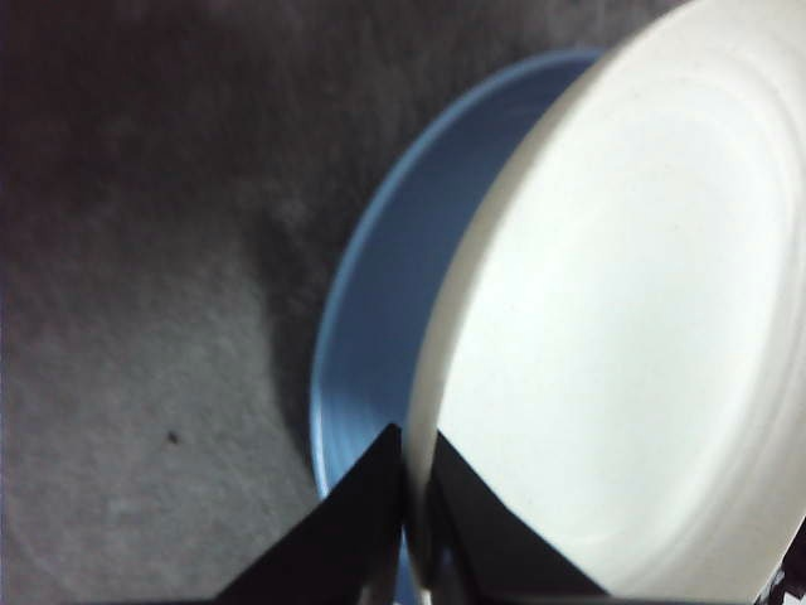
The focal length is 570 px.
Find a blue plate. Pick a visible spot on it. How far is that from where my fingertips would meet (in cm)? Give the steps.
Where the fingertips would meet: pixel (417, 440), depth ≈ 12.3 cm
Blue plate: pixel (398, 255), depth ≈ 16.8 cm
Forward = object depth − fingertip depth = 16.8 − 12.3 = 4.5 cm
Right of the fingertips ≈ -0.5 cm
Down from the fingertips ≈ -4.4 cm
Straight-line distance = √(forward² + right² + down²) = √(4.5² + (-0.5)² + (-4.4)²) = 6.3 cm
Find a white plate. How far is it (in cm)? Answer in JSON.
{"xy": [611, 364], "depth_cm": 17.0}
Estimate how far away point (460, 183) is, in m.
0.172
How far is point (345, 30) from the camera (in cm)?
15.8
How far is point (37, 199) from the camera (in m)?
0.129
